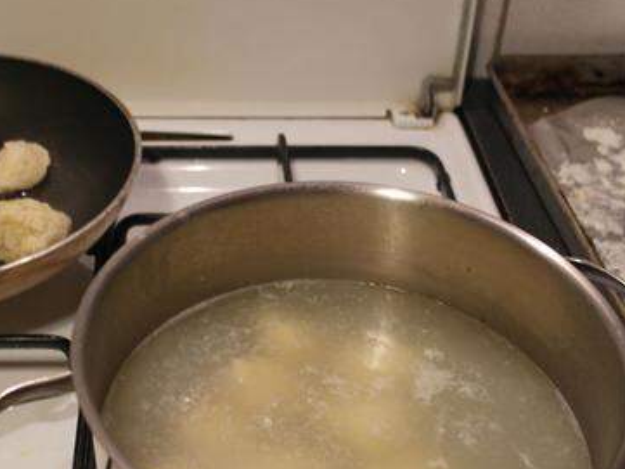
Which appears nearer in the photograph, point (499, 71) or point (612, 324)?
point (612, 324)

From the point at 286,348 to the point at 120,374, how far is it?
12 cm

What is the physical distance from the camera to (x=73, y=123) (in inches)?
33.9

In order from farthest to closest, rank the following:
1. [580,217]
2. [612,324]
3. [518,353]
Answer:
[580,217], [518,353], [612,324]

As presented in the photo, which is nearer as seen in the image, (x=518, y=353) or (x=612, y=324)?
(x=612, y=324)

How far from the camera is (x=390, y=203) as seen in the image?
67 cm

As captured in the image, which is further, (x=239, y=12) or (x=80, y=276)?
(x=239, y=12)

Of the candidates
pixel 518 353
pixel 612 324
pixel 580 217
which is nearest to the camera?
pixel 612 324

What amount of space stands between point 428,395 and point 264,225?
162mm

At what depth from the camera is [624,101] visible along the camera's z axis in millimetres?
1000

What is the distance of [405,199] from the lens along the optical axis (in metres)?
0.67

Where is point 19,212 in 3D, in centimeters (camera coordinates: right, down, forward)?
(-23, -2, 71)

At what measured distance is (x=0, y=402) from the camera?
1.58ft

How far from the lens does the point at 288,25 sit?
93cm

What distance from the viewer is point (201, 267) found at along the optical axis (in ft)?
2.18

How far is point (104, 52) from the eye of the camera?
94cm

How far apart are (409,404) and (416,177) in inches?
12.3

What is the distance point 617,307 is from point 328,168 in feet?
1.04

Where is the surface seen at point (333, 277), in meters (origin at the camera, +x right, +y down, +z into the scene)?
(0.02, 0.03, 0.73)

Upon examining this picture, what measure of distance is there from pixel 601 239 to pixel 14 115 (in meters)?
0.54

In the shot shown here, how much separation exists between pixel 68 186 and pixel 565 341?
444mm

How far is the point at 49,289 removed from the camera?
750 millimetres

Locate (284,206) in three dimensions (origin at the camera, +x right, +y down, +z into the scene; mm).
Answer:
(-20, -20, 666)
